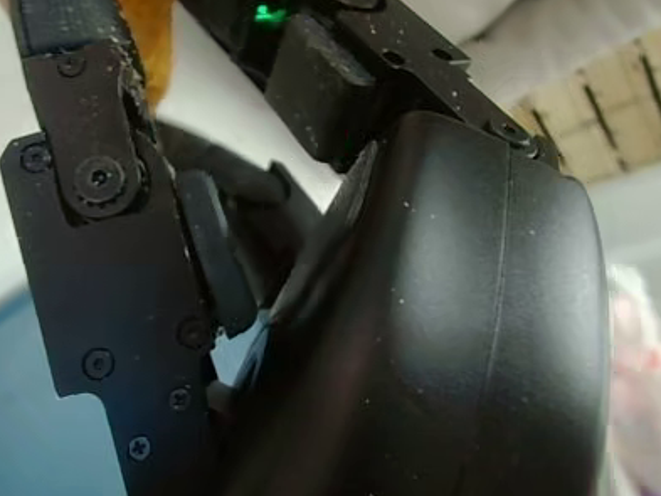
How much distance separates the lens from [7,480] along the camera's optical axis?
21.0 centimetres

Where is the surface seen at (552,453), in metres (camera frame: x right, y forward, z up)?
(0.024, 0.062, -0.023)

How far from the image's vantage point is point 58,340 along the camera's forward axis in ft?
0.214

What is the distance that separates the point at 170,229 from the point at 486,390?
46 mm

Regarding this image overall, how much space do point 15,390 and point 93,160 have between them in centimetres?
20.9

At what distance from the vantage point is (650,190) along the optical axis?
318.8 cm

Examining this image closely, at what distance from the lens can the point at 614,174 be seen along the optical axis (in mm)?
3174

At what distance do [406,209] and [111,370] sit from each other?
4.5 cm

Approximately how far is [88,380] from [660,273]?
13.041 ft

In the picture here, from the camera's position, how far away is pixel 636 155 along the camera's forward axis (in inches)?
120.30

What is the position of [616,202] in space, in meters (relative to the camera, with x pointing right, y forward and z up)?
(1.665, 3.283, 0.274)

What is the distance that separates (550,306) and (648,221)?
3707mm

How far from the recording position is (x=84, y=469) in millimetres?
240

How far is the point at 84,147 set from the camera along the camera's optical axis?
0.069m

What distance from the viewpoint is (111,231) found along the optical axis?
6.9cm

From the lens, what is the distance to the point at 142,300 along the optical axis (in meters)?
0.068

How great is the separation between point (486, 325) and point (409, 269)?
0.011m

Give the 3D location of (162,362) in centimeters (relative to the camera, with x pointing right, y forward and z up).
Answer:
(-2.3, 6.8, -1.6)
